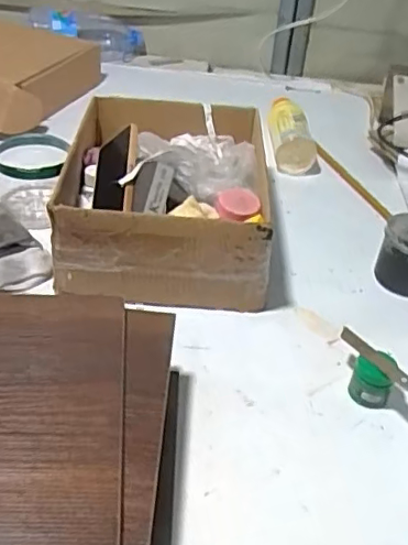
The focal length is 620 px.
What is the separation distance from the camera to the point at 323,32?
1.329 m

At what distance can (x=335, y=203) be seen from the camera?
36.88 inches

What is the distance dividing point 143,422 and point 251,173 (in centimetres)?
41.6

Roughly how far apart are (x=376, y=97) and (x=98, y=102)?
630 mm

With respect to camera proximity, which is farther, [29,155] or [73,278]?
[29,155]

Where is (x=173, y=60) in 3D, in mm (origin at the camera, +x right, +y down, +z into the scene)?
(-71, -491, 1417)

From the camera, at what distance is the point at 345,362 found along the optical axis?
0.694 m

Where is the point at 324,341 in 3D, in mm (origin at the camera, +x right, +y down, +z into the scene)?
(136, 77, 716)

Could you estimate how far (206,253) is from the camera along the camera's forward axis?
68.7 centimetres

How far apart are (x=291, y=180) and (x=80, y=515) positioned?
0.708 meters

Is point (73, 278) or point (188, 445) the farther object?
point (73, 278)

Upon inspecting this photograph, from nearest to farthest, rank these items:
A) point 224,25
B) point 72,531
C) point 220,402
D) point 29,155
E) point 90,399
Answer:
point 72,531 → point 90,399 → point 220,402 → point 29,155 → point 224,25

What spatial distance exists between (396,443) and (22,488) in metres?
0.365

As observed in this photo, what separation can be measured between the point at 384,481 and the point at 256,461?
0.115 meters

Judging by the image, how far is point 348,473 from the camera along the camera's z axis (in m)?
0.581

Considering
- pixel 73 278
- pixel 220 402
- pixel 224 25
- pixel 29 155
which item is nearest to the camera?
pixel 220 402

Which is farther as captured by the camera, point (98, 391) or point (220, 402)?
point (220, 402)

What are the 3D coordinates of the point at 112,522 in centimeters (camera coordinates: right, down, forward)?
(-5.8, 15.8, 40.3)

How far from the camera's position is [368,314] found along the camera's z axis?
0.792 meters

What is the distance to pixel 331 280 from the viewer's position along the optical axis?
833mm

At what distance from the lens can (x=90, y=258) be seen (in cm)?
70.3

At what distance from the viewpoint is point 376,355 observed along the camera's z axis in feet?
2.116

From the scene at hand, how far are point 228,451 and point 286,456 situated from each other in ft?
0.181
